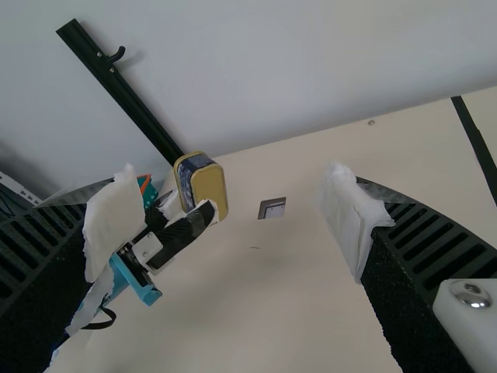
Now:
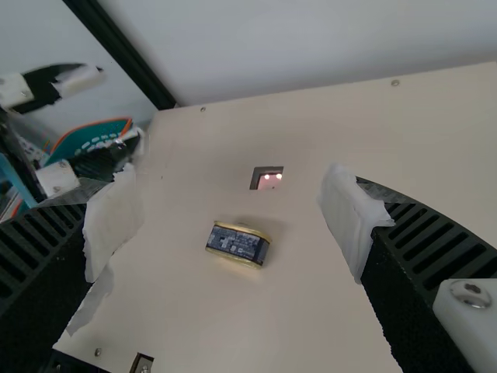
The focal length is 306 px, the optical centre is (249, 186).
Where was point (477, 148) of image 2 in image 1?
[443, 163]
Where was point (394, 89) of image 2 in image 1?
[371, 128]
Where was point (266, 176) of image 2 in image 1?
[272, 208]
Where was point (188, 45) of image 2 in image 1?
[199, 110]
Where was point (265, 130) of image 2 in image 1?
[268, 172]
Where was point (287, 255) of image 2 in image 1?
[295, 268]
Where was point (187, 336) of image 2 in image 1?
[208, 353]
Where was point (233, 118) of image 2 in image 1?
[239, 165]
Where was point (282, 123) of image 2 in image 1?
[281, 164]
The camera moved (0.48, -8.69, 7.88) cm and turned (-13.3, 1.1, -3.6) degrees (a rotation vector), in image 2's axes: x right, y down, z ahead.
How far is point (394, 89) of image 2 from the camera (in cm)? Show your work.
Match in image 1: (371, 128)
Lens distortion: small
With the camera's turn undone = (371, 128) rotated by (13.3, -1.1, 3.6) degrees = (379, 59)
Parallax in y = 59 − 89 = -30 px
Pixels from centre = 59 − 186 = -127 px
Depth = (focal length × move down − pixels from centre × move ahead) ÷ parallax = (306 × (-8.69) − (-127) × 7.88) ÷ (-30) = (-2659.14 − (-1000.76)) ÷ (-30) = -1658.38 ÷ (-30) = 55.3 cm
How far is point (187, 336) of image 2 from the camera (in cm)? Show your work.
Match in image 1: (208, 353)
Lens distortion: small
With the camera's turn undone = (208, 353) rotated by (13.3, -1.1, 3.6) degrees = (199, 267)
Parallax in y = 267 − 336 = -69 px
Pixels from centre = 267 − 186 = 81 px
Depth = (focal length × move down − pixels from centre × move ahead) ÷ parallax = (306 × (-8.69) − 81 × 7.88) ÷ (-69) = (-2659.14 − 638.28) ÷ (-69) = -3297.42 ÷ (-69) = 47.8 cm
